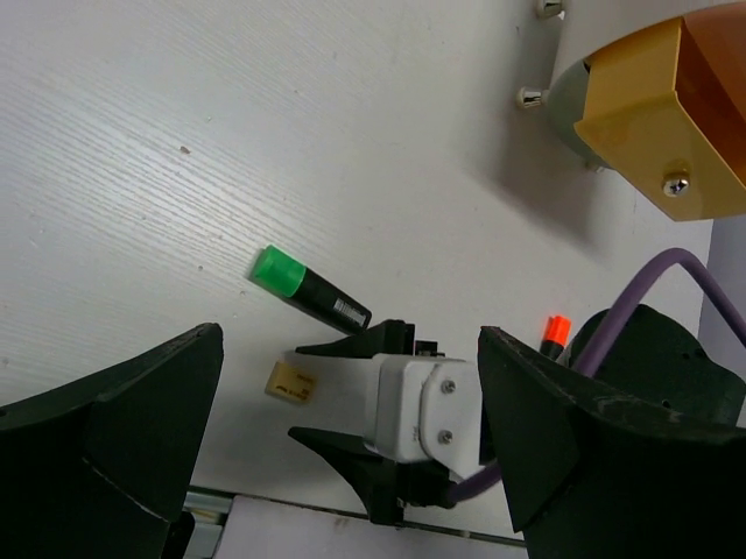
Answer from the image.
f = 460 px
Question: The shiny round knob seen at (677, 183) sideways from the fingers: how far? Give it in cm. Roughly is fine.
Answer: right: 29 centimeters

Question: Looking at the image, is the green highlighter seen at (278, 273) situated on the gripper's left or right?
Answer: left

Question: What's the approach distance from the fingertips to the green highlighter seen at (278, 273)? Give it in cm. Roughly is fine.
Answer: 13 centimeters

Question: Moving forward 30 centimeters along where it's aimed, does the hand stay short of the shiny round knob seen at (677, 183)?
Answer: no

